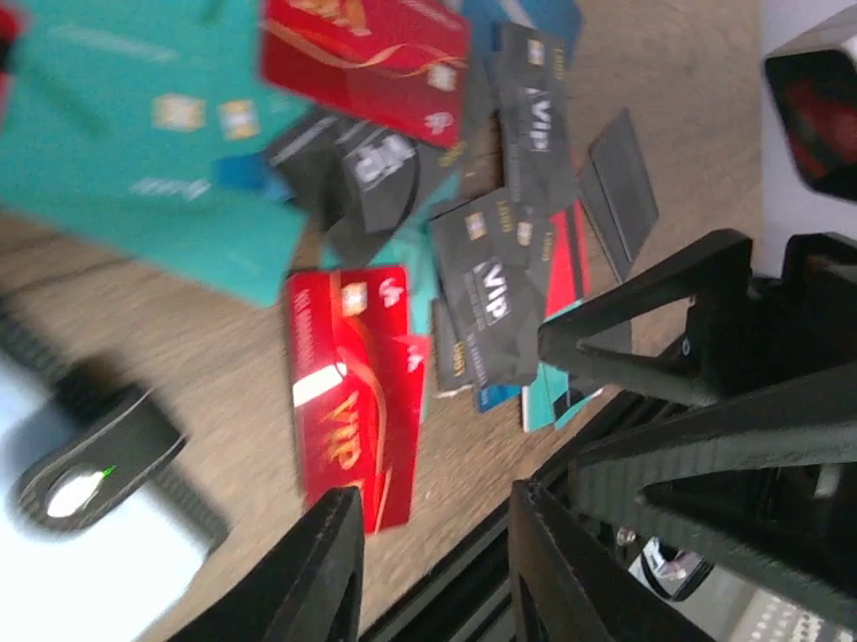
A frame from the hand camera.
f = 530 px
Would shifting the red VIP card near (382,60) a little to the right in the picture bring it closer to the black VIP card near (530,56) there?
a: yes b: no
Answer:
a
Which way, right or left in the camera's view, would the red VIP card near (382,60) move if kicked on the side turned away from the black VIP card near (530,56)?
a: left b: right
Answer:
b
